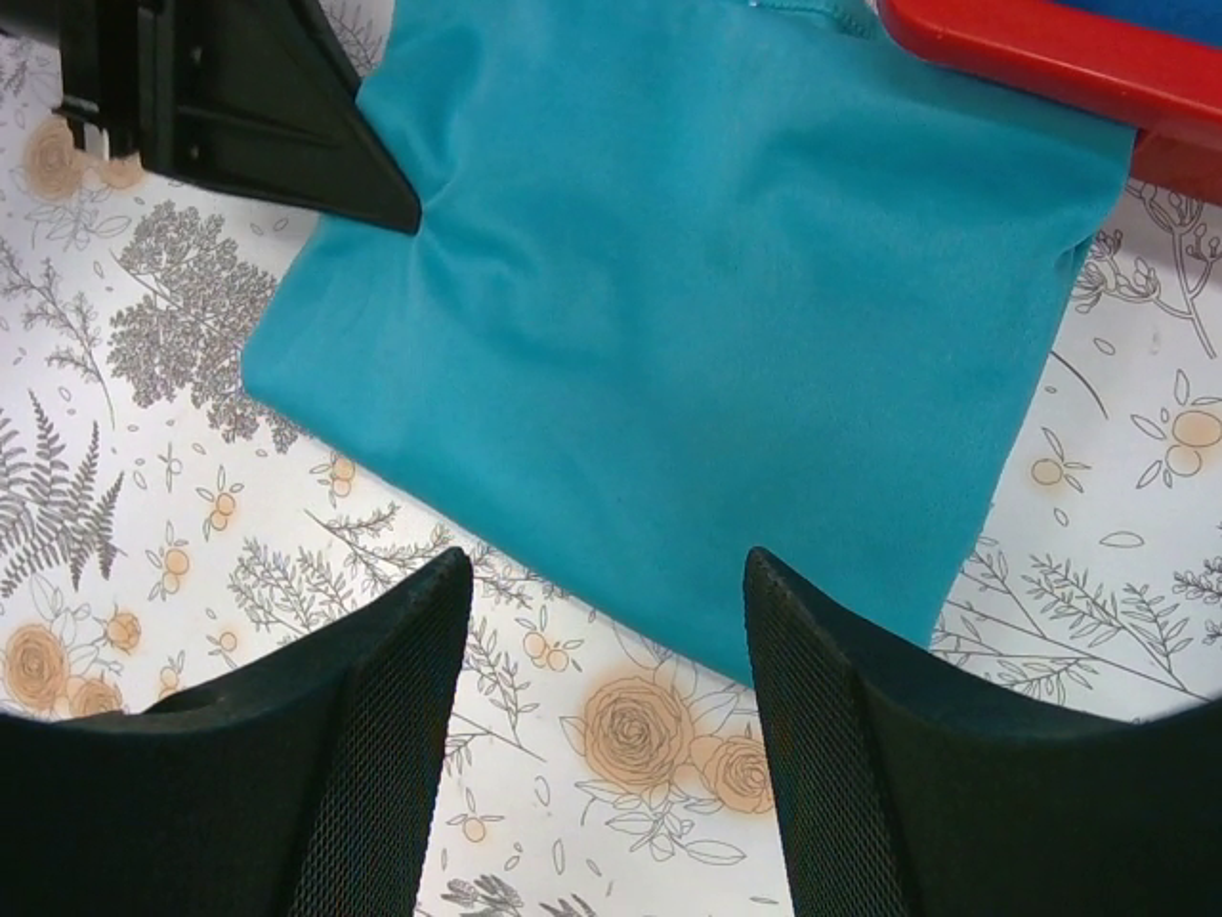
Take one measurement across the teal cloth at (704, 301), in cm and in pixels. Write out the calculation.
Physical size ~ 21.3 cm
Opposite edges: (404, 169), (1012, 437)
Apparent size = sqrt((1012 - 404)**2 + (437 - 169)**2) = 664 px
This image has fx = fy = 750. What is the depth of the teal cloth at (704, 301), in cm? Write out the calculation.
Distance = focal length * physical size / apparent size = 750 * 21.3 / 664 = 24.1 cm
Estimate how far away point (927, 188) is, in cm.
20.7
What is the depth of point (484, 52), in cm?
25.3
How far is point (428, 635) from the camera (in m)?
0.113
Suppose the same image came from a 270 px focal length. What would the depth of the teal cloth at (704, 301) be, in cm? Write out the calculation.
Distance = focal length * physical size / apparent size = 270 * 21.3 / 664 = 8.7 cm
